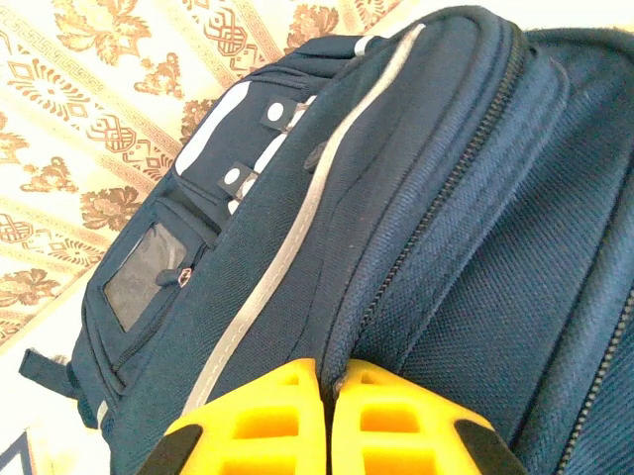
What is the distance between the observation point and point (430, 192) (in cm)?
8.3

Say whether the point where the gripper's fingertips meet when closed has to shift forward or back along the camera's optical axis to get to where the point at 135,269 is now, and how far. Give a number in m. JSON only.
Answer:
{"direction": "forward", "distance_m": 0.227}

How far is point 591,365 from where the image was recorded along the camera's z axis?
3.00 inches

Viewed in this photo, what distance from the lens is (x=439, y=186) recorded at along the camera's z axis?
84mm

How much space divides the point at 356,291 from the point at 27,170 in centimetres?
38.0

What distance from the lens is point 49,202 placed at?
1.221ft

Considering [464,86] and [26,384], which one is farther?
[26,384]

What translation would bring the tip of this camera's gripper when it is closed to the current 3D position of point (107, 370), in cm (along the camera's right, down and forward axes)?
(-15.0, 5.8, 17.3)

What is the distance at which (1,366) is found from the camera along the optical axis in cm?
43.1

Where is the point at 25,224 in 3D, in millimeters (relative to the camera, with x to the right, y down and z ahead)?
(-290, -14, 375)

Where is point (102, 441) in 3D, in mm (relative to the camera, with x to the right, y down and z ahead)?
(-199, 186, 348)

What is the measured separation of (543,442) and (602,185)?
5.8 cm

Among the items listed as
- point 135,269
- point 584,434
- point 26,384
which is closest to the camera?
point 584,434

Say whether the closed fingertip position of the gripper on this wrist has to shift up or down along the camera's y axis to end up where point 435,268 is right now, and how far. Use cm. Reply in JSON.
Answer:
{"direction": "up", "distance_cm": 2.8}

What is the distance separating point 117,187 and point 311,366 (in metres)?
0.39

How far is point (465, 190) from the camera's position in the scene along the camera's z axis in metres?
0.08

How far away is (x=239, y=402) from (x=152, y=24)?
0.34 meters

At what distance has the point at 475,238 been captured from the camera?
86mm

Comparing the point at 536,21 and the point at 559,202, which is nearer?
the point at 559,202

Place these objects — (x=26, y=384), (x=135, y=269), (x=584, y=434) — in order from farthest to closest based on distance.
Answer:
(x=26, y=384) → (x=135, y=269) → (x=584, y=434)

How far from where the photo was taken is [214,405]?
0.07 m

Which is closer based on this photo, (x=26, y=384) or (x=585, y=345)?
(x=585, y=345)

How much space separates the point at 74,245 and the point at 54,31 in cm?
23.0

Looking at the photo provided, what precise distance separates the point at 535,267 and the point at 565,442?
0.04 m

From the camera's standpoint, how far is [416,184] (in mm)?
82

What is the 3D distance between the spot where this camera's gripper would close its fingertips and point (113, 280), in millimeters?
298

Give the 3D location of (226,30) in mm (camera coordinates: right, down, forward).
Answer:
(-85, -188, 346)
